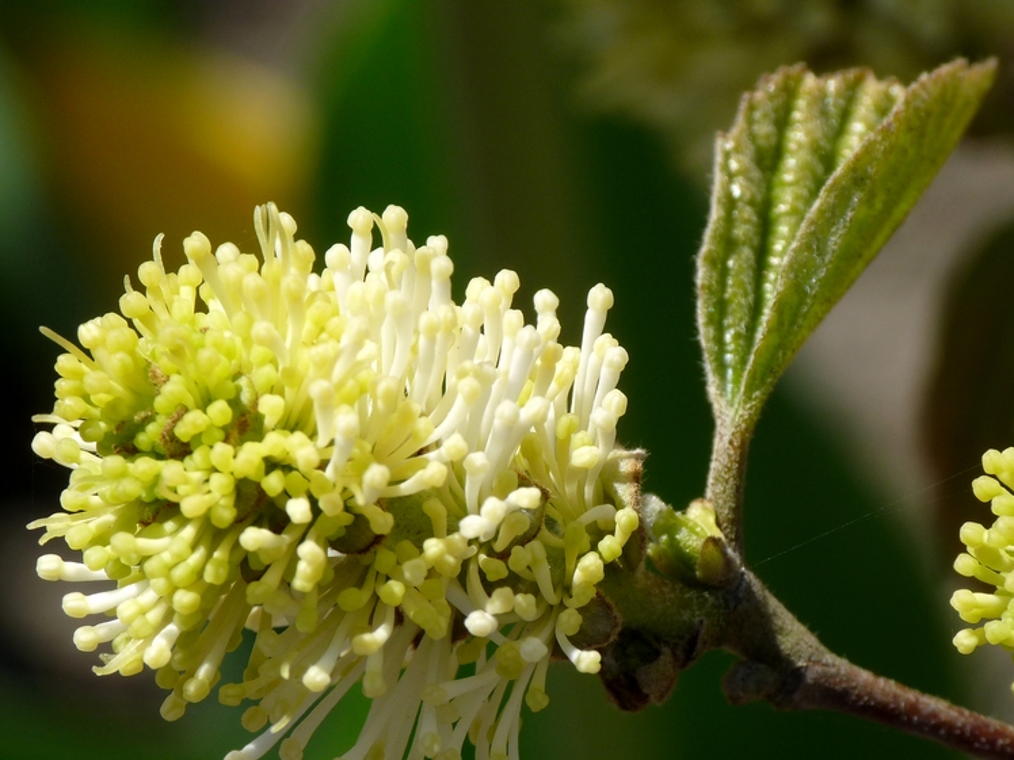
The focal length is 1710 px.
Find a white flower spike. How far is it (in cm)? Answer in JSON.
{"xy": [340, 497], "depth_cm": 8.2}
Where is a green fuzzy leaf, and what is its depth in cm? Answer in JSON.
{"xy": [812, 209], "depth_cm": 9.3}
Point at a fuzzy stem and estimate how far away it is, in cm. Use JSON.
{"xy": [879, 697], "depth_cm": 9.0}
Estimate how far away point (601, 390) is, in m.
0.088
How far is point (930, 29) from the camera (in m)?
0.138
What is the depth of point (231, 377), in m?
0.084
